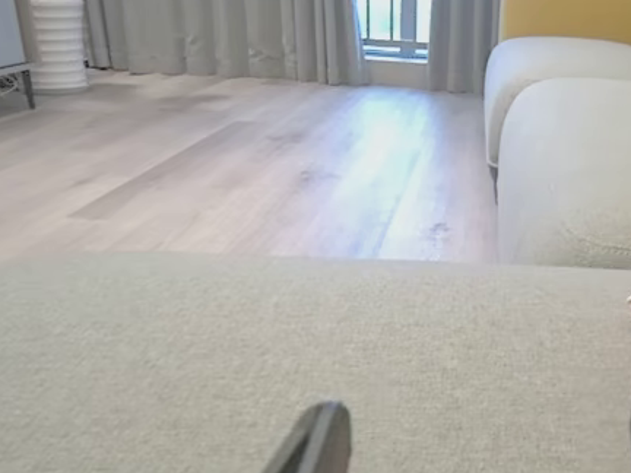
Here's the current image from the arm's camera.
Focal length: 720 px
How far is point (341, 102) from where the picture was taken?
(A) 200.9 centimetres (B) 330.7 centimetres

(B) 330.7 centimetres

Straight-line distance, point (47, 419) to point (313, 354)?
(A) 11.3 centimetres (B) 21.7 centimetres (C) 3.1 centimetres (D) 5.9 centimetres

(A) 11.3 centimetres

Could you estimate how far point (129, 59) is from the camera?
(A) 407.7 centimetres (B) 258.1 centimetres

(A) 407.7 centimetres

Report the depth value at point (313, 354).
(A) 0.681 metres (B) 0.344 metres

(B) 0.344 metres

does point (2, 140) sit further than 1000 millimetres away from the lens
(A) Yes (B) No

(A) Yes

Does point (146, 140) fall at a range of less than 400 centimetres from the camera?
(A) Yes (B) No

(A) Yes

